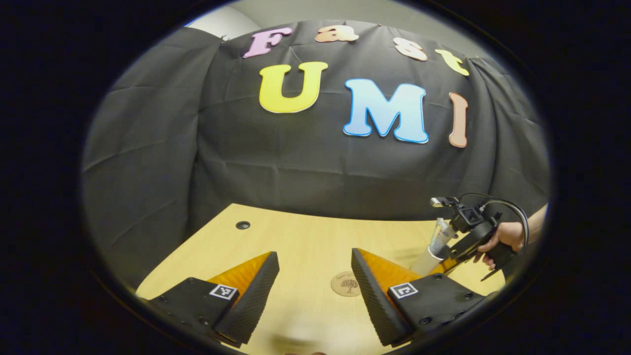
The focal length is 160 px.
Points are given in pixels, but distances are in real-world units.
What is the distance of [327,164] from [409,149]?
39.6 cm

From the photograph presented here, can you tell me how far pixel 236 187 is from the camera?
822mm

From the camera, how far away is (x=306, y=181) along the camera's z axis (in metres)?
0.742

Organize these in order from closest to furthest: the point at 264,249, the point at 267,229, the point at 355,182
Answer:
the point at 264,249
the point at 267,229
the point at 355,182

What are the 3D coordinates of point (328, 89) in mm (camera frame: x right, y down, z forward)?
(59, -488, 625)

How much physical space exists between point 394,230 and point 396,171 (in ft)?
0.991

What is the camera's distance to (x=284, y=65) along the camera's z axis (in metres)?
0.615

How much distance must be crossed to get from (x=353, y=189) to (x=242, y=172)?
1.918ft

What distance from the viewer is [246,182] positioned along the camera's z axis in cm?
80.2

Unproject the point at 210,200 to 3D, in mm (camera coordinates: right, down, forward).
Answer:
(-713, 152, 892)

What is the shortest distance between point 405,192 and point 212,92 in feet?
4.317

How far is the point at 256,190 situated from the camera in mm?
802

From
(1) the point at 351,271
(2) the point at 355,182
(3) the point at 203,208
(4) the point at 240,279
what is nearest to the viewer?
(4) the point at 240,279

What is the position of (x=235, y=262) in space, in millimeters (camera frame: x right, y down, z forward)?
(-242, 277, 369)

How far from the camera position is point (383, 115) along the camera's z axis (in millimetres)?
610

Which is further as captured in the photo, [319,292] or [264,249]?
[264,249]

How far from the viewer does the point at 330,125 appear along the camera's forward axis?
26.15 inches

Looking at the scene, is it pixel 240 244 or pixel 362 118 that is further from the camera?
pixel 362 118

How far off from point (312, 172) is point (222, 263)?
0.564m

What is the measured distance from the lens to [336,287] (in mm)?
324

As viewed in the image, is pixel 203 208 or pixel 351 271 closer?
pixel 351 271

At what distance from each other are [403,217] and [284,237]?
58.7 cm

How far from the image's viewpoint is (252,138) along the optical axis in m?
0.735
